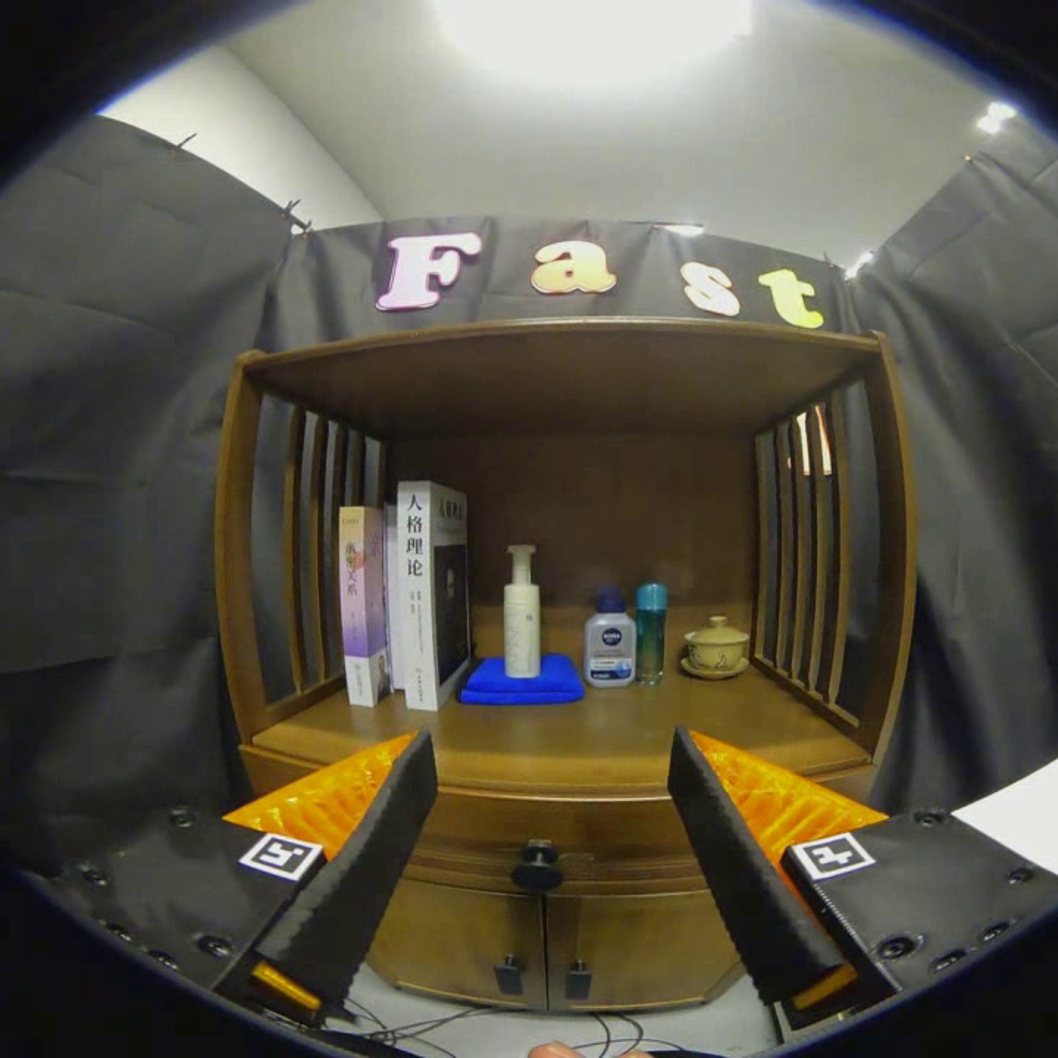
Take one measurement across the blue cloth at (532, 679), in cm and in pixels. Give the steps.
Real size ≈ 12.5 cm
Edges: (466, 681), (579, 678)
Size in the image = √((579 − 466)² + (681 − 678)²) = 113 px
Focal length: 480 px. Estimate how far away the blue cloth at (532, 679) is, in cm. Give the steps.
Depth = focal length × real size ÷ size in the image = 480 × 12.5 ÷ 113 = 53.1 cm
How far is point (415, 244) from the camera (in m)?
1.09
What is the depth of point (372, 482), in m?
0.64
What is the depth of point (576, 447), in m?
0.66
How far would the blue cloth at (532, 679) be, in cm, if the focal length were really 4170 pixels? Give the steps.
Depth = focal length × real size ÷ size in the image = 4170 × 12.5 ÷ 113 = 461.3 cm
